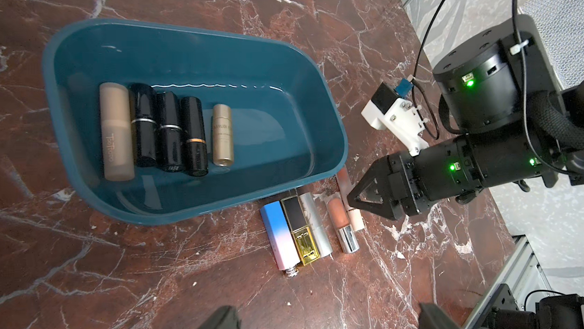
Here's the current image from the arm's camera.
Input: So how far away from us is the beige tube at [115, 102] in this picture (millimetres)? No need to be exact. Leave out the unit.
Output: 213
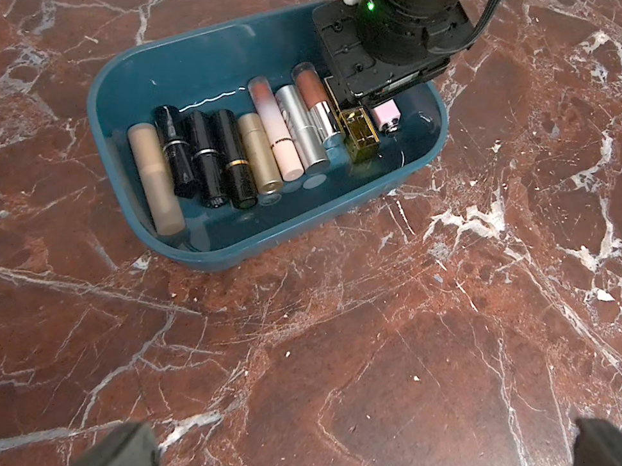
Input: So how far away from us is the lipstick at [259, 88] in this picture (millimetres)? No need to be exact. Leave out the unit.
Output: 374
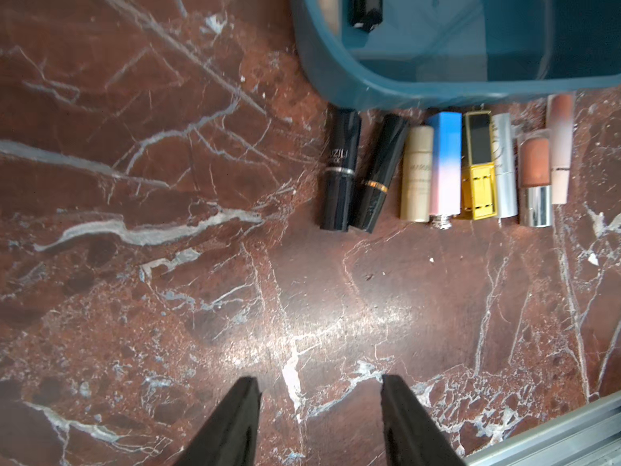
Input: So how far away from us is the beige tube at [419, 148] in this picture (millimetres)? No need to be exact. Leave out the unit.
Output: 195
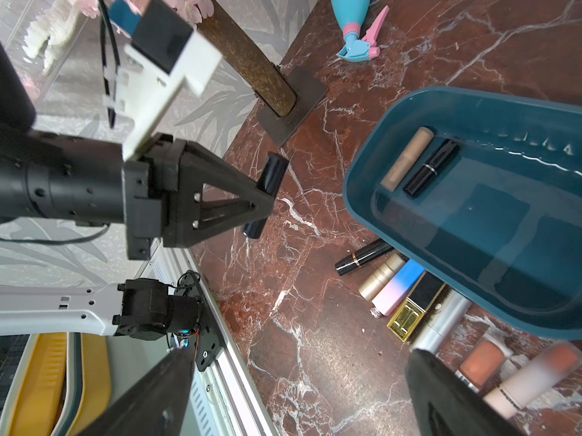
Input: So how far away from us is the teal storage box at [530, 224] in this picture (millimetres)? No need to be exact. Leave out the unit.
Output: 240
